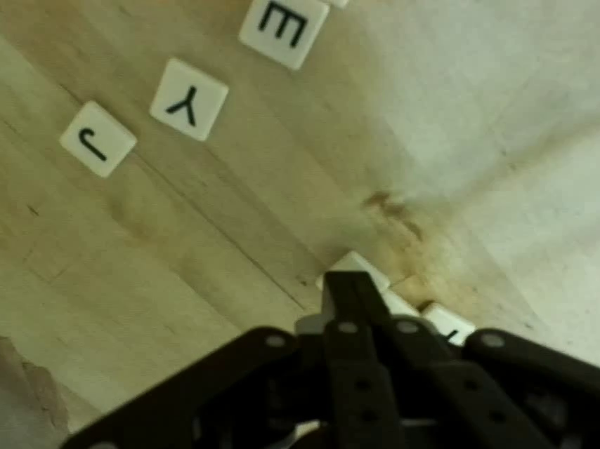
The gripper is over the partly hidden tile seen at (x=351, y=264) and must go to the small square cream-coloured tile seen at (x=98, y=141). Which way across the image should it move, left or right?
(A) left (B) right
A
To carry the partly hidden tile seen at (x=351, y=264) over to the small square cream-coloured tile seen at (x=98, y=141), should the arm head toward the left side of the frame?
(A) no (B) yes
B
